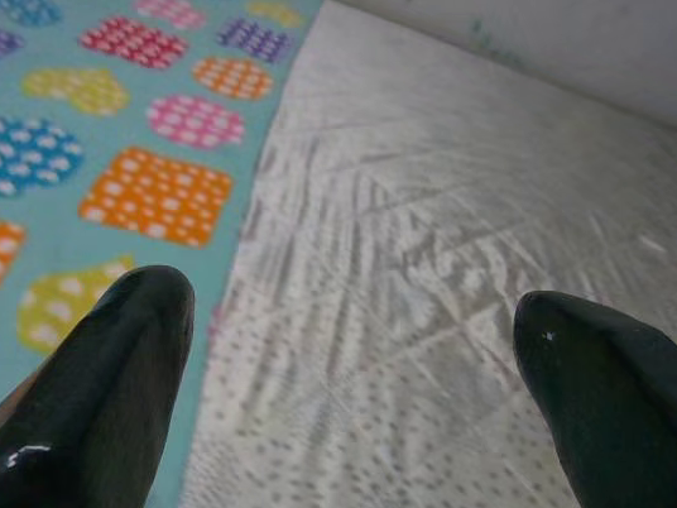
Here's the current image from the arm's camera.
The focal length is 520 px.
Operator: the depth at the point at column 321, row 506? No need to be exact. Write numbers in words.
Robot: Thirty-eight centimetres.
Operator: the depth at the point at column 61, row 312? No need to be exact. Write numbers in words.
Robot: Forty-two centimetres.
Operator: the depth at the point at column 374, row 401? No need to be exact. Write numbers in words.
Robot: Forty-six centimetres.
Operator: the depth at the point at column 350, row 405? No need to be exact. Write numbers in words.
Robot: Forty-five centimetres.
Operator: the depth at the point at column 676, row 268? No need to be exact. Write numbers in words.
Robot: Eighty-four centimetres.
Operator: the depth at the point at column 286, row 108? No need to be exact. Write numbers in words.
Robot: Eighty-one centimetres.
